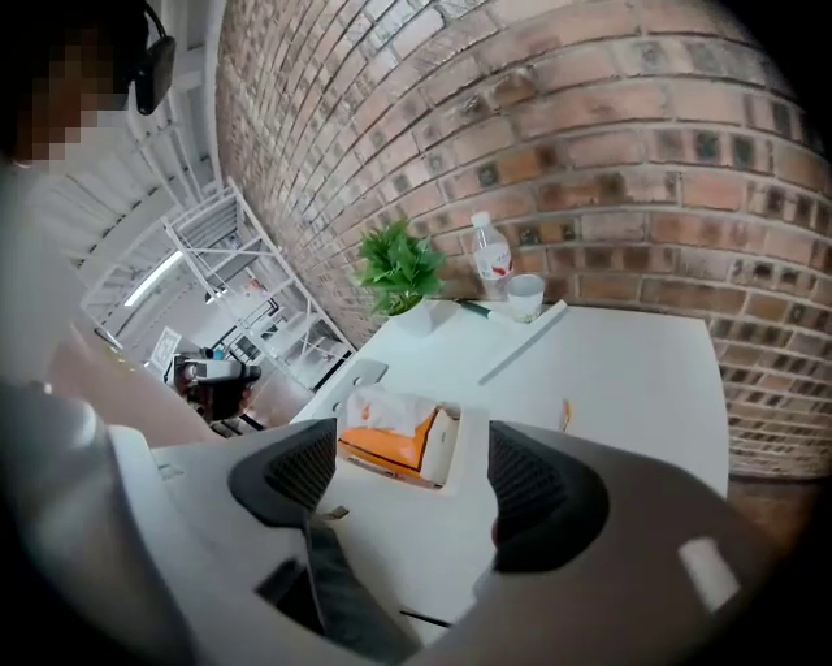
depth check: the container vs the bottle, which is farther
The bottle.
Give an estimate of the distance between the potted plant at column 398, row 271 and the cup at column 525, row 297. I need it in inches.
9.3 inches.
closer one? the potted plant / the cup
The cup.
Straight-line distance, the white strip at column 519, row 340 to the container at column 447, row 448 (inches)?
8.5 inches.
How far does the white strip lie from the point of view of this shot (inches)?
12.9 inches.
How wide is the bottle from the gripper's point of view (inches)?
2.6 inches.
